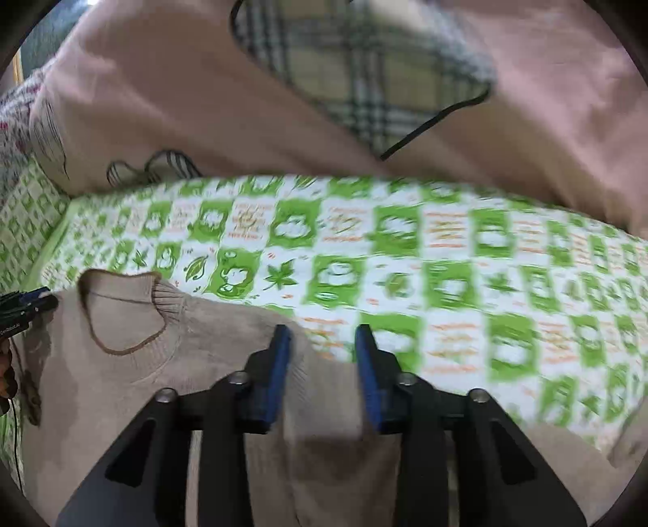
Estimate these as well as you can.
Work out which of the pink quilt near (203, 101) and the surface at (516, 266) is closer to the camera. The nearer one is the surface at (516, 266).
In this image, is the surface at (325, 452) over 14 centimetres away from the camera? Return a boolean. false
